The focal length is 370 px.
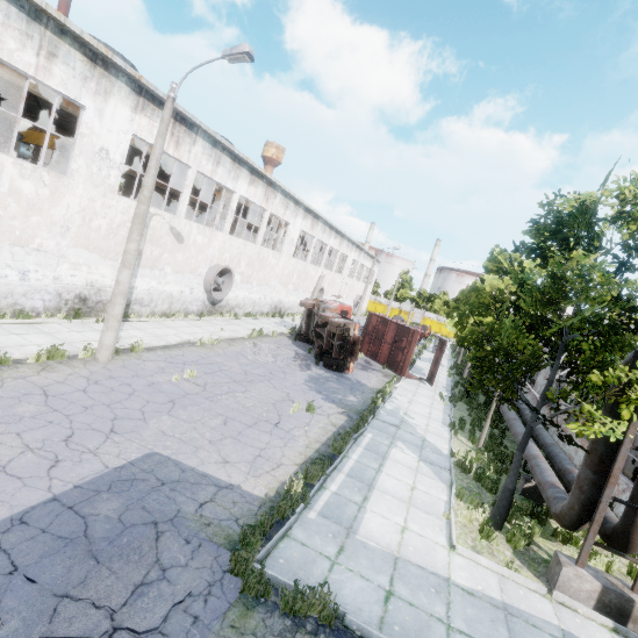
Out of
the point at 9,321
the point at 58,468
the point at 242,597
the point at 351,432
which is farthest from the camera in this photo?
the point at 9,321

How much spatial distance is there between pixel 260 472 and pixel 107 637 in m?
4.34

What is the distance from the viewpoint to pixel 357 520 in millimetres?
7992

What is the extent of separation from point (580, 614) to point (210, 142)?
2221 cm

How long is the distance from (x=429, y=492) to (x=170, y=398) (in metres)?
7.76

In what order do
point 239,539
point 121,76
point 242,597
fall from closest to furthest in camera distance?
point 242,597 → point 239,539 → point 121,76

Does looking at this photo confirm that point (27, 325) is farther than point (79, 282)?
No

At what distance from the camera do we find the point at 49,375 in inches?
406

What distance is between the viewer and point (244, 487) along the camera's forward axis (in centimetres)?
795

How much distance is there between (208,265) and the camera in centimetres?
2271

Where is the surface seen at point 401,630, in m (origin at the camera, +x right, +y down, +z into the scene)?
(1.25, 4.66, 5.68)

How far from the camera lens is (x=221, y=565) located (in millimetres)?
5926

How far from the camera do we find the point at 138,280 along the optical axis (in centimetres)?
1834

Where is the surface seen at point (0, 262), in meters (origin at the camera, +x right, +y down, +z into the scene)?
(-10.67, -1.93, 12.85)

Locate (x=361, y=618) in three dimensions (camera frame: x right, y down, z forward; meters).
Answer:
(0.66, 4.48, 5.69)

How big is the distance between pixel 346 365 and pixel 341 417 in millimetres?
6524

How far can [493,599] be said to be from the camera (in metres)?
6.85

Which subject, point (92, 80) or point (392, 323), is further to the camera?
point (392, 323)

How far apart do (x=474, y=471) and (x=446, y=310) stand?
19.2 metres

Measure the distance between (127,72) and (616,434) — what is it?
18952mm

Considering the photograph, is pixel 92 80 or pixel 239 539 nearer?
pixel 239 539

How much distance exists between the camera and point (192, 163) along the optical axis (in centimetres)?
1889

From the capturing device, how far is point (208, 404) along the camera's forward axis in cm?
1140
